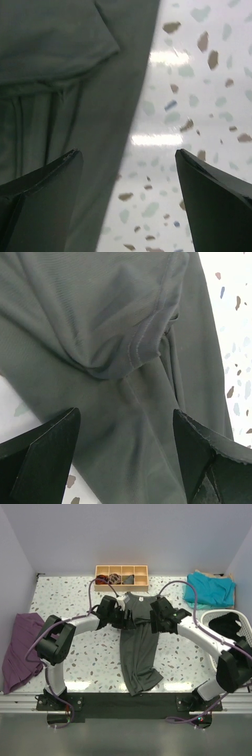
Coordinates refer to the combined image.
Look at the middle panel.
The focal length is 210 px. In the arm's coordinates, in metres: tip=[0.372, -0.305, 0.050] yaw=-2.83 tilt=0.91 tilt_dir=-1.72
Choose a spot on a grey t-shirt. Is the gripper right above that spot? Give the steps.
Grey t-shirt: pixel (124, 330)
Spot straight below the gripper: (108, 405)
Offset right in the picture ≈ 0.009 m
Offset up in the picture ≈ 0.063 m
Picture right, in the arm's axes = (cos(yaw), sin(yaw)) = (cos(-2.83), sin(-2.83)) = (-0.952, -0.307)
Picture up, in the arm's axes = (-sin(yaw), cos(yaw)) = (0.307, -0.952)
Move = offset right × picture right + offset up × picture up = 0.009 × (-0.952, -0.307) + 0.063 × (0.307, -0.952) = (0.011, -0.063) m
New position = tip + move = (0.372, -0.305) + (0.011, -0.063) = (0.383, -0.368) m
Length of the move = √(0.011² + (-0.063)²) = 0.064 m
Lined up (within 0.02 m)? 0.064 ≥ 0.02, so no
